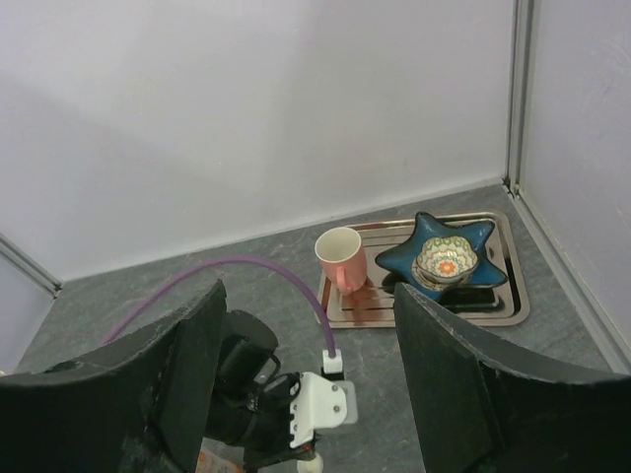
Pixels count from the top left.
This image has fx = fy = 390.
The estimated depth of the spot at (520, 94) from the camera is 0.69m.
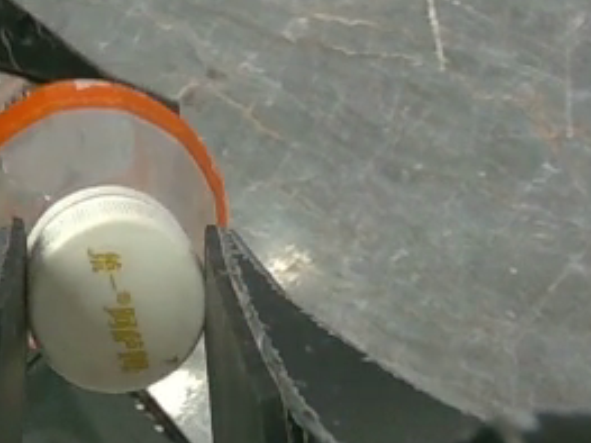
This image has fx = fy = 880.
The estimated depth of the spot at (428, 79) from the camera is 0.61m.
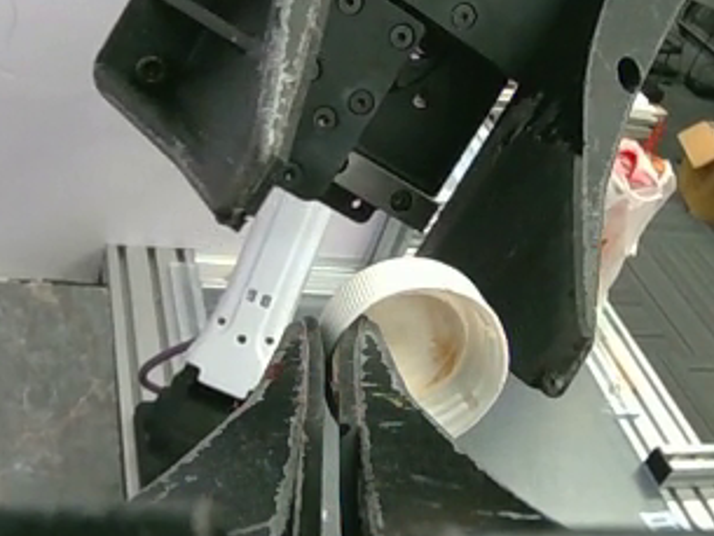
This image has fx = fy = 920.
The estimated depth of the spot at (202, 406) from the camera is 0.61m.
